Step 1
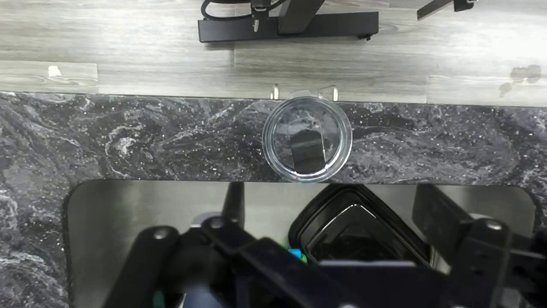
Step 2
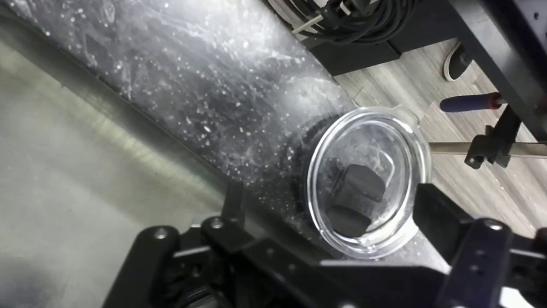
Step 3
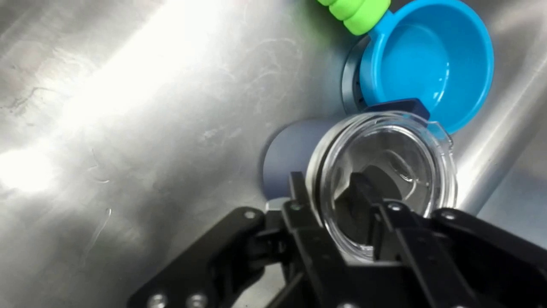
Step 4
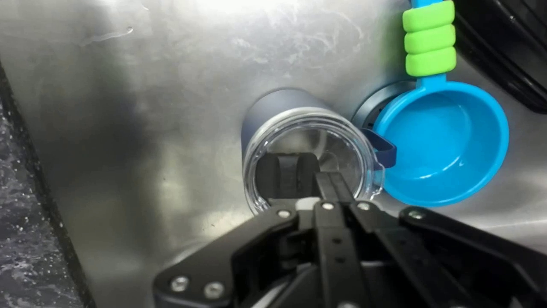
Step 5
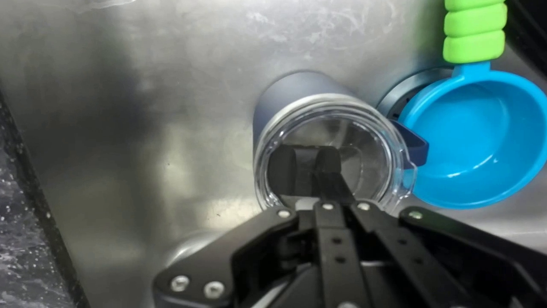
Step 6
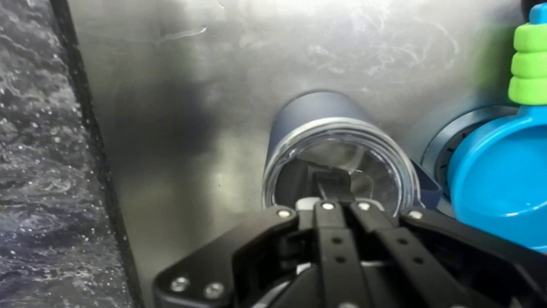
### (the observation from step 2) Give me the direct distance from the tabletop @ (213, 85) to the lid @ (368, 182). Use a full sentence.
The tabletop @ (213, 85) and the lid @ (368, 182) sit about 104 millimeters from each other.

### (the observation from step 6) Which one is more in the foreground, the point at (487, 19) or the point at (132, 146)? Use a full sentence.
Depth-wise, of the point at (487, 19) and the point at (132, 146), the nearer is the point at (487, 19).

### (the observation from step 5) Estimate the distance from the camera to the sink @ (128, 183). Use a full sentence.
The camera sees the sink @ (128, 183) at a depth of 310 millimeters.

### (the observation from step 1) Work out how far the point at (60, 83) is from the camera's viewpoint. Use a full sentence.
The point at (60, 83) has a depth from the camera of 1128 millimeters.

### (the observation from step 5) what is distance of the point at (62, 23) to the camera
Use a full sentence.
From the lens, the point at (62, 23) is about 250 millimeters away.

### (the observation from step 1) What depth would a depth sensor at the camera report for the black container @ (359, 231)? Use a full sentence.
The black container @ (359, 231) lies at roughly 451 millimeters from the camera.

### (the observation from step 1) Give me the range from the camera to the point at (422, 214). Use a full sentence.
Looking through the camera, the point at (422, 214) is about 154 millimeters away.

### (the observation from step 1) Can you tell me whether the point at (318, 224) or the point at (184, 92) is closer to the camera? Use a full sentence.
Comparing the point at (318, 224) with the point at (184, 92), the nearer to the camera is the point at (318, 224).

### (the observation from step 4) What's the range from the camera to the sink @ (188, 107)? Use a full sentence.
The range from the camera to the sink @ (188, 107) is 298 millimeters.

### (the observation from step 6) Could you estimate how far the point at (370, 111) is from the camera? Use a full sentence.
The photo places the point at (370, 111) at a depth of 271 millimeters.

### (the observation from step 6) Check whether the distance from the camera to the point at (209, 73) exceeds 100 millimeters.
yes

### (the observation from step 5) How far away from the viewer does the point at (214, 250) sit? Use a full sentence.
In camera coordinates, the point at (214, 250) has a depth of 99 millimeters.

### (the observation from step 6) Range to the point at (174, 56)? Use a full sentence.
Relative to the camera, the point at (174, 56) sits at a depth of 268 millimeters.

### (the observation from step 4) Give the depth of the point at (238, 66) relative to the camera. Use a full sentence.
Along the camera's viewing axis, the point at (238, 66) is 286 millimeters out.

